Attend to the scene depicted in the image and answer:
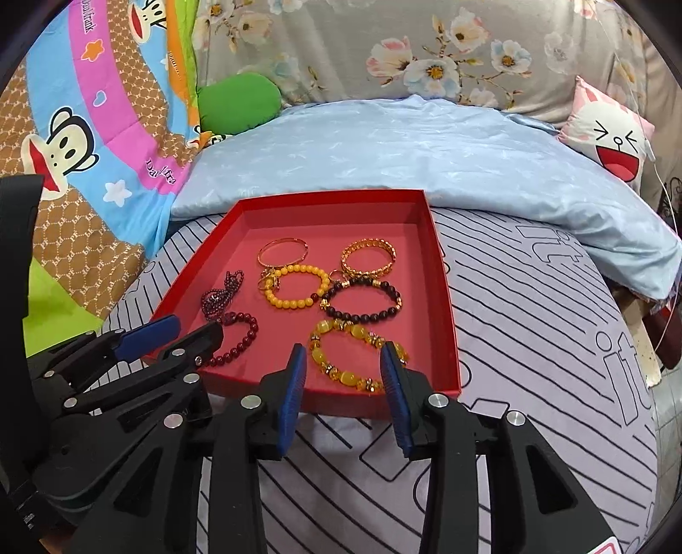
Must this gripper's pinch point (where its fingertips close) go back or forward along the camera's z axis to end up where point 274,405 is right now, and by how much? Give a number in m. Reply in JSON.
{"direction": "back", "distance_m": 0.051}

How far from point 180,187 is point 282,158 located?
221 millimetres

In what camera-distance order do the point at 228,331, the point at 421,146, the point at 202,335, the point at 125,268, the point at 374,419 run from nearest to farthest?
the point at 202,335 → the point at 374,419 → the point at 228,331 → the point at 125,268 → the point at 421,146

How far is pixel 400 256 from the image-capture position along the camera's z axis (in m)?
0.276

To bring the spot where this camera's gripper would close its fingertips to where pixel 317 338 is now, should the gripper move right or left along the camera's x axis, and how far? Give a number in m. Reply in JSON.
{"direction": "left", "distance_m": 0.021}

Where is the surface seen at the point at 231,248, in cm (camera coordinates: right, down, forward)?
(-14.1, -4.9, 31.4)

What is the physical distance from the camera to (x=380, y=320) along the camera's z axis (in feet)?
0.723

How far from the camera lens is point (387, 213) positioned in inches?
12.26

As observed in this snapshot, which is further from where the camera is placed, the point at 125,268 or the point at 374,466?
the point at 125,268

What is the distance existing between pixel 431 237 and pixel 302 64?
3.281 ft

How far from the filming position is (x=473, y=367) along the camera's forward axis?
0.179m

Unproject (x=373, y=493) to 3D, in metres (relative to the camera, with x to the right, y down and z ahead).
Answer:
(0.019, 0.130, 0.128)

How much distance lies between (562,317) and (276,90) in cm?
114.9

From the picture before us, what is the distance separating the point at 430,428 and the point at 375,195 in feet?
0.895

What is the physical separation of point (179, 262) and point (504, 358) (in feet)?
1.336

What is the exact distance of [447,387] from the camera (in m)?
0.145

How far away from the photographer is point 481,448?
0.063 meters

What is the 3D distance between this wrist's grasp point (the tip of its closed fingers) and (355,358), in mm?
71

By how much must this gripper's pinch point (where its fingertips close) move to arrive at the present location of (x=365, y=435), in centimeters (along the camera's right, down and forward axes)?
(1.4, 6.3, 2.7)

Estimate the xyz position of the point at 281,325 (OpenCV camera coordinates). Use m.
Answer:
(-0.054, 0.034, 0.231)

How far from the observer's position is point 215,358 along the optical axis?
0.667 ft

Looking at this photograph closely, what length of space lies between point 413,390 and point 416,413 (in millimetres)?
12

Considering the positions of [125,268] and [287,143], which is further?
[287,143]

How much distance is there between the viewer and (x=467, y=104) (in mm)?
788

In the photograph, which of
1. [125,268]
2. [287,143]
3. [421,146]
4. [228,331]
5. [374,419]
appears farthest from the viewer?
[287,143]

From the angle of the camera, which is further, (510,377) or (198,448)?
(510,377)

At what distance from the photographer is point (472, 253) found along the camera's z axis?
0.267 meters
